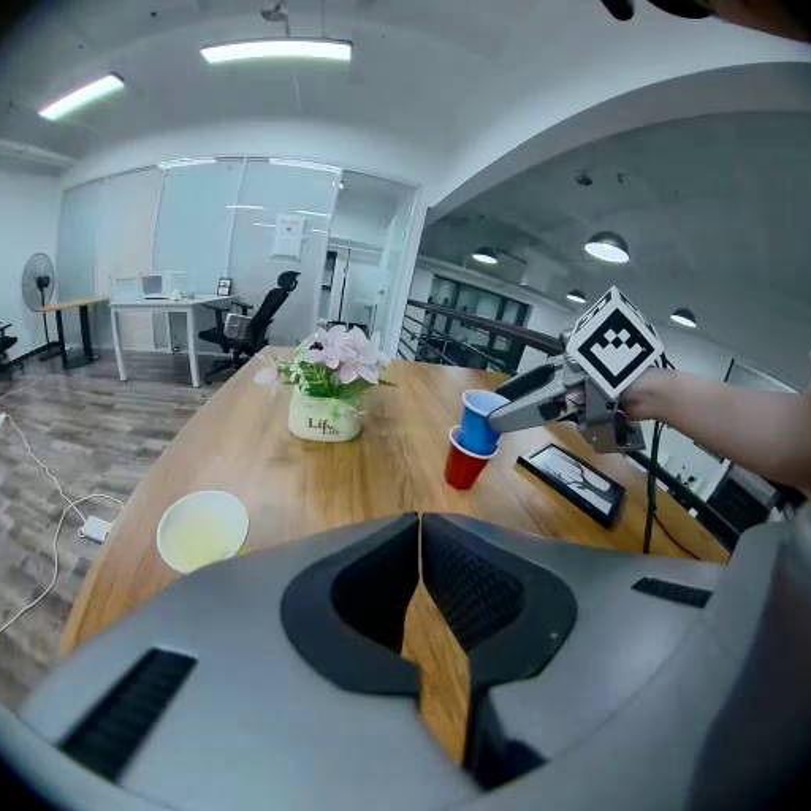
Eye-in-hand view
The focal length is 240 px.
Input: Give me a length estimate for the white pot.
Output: roughly 12.0 cm
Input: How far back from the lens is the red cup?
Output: roughly 32.6 cm
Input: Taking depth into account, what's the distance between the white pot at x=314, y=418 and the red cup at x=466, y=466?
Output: roughly 24.0 cm
